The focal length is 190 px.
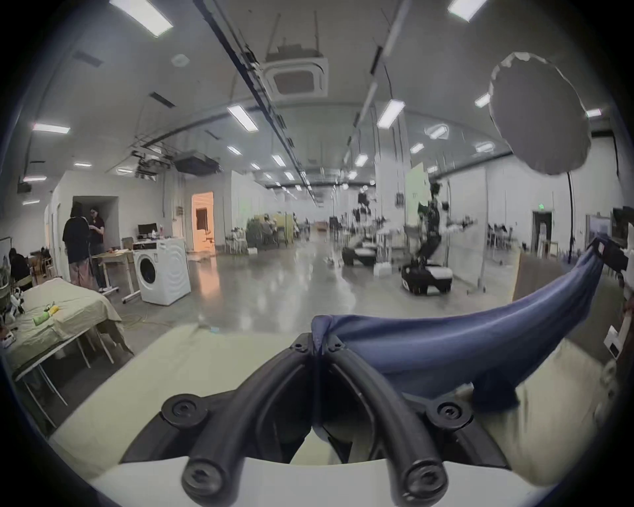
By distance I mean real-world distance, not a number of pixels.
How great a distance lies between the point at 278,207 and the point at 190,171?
154.49 inches

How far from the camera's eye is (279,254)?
5573 millimetres

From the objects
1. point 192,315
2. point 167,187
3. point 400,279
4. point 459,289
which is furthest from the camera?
point 167,187

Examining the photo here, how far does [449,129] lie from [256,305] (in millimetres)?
9141

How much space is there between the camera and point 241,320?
1.797 m

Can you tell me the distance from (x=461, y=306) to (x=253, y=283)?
10.067 ft

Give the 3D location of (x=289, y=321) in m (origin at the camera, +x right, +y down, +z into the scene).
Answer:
(-0.284, 0.682, 1.815)

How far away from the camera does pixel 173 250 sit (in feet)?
6.644

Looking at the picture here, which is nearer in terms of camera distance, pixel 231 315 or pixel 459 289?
pixel 231 315

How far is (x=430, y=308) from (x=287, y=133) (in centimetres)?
808.7

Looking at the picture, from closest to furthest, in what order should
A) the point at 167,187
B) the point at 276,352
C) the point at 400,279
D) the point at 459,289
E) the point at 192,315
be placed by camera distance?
the point at 276,352
the point at 192,315
the point at 459,289
the point at 400,279
the point at 167,187

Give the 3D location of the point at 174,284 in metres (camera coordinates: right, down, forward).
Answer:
(-1.901, 0.402, 2.020)

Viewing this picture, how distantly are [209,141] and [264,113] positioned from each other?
432.6 cm

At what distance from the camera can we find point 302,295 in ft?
8.168

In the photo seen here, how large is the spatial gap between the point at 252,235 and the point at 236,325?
5.241 meters

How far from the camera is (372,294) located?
2430mm

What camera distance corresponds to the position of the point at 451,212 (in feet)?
8.963

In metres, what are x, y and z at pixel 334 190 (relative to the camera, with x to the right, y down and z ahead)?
(0.733, -2.588, 7.366)

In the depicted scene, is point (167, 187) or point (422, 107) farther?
point (167, 187)

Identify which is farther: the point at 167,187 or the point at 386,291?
the point at 167,187

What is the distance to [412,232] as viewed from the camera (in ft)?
10.875

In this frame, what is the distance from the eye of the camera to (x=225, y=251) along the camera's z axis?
20.864ft

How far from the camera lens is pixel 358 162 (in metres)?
6.840
